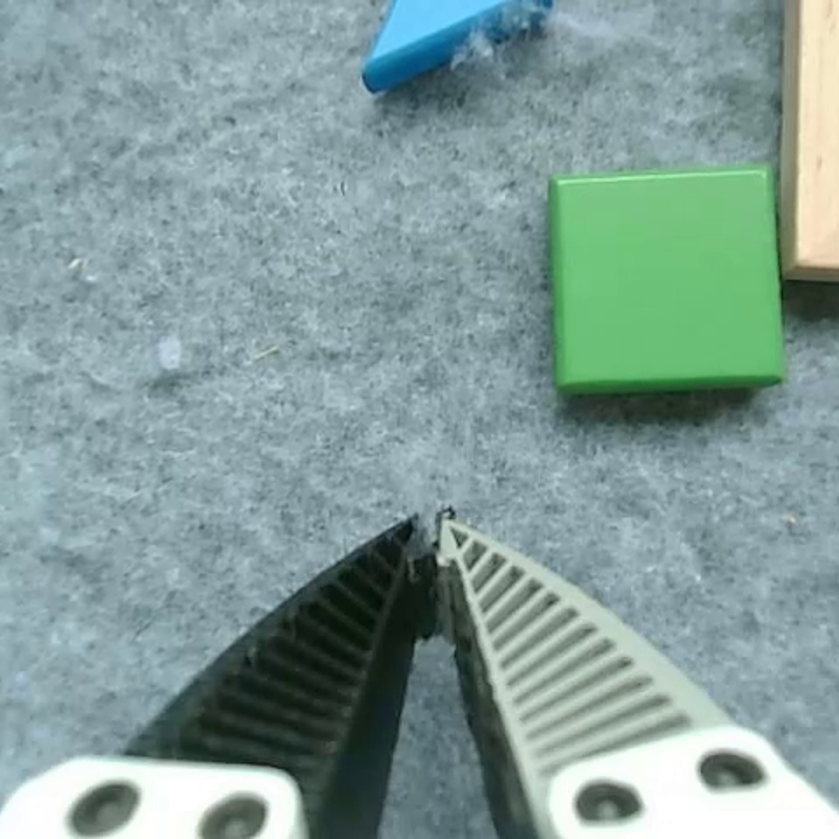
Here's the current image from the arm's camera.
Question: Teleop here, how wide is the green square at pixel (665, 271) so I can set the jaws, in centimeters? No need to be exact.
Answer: 3 cm

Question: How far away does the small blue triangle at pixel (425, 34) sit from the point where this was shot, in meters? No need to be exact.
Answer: 0.13 m

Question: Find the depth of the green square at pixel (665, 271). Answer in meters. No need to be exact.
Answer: 0.12 m

